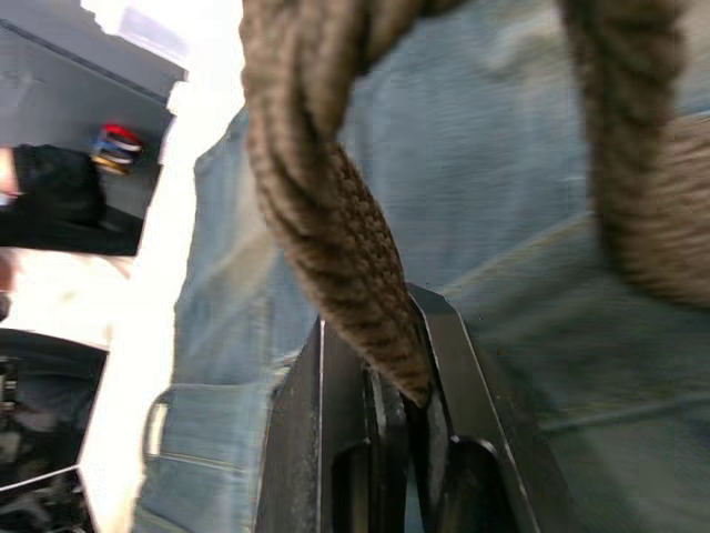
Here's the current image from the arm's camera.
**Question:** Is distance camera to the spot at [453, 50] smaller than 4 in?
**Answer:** no

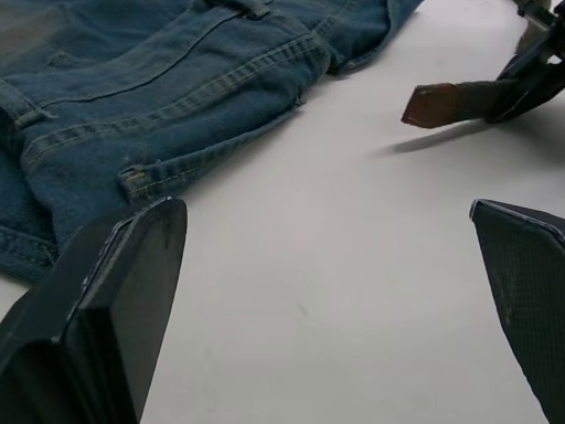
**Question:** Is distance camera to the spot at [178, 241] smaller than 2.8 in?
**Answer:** no

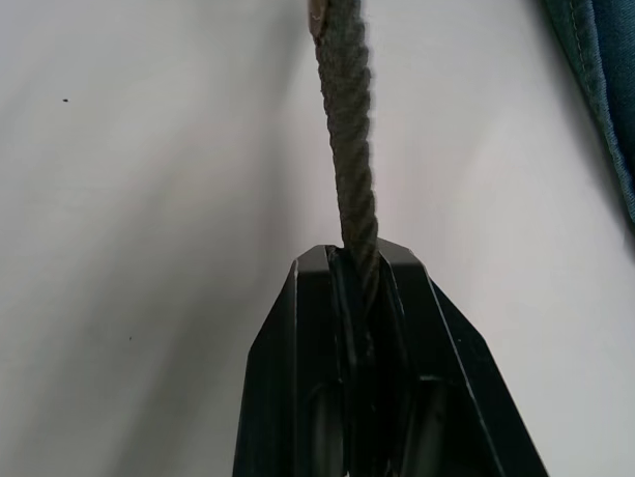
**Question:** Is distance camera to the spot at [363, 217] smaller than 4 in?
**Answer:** yes

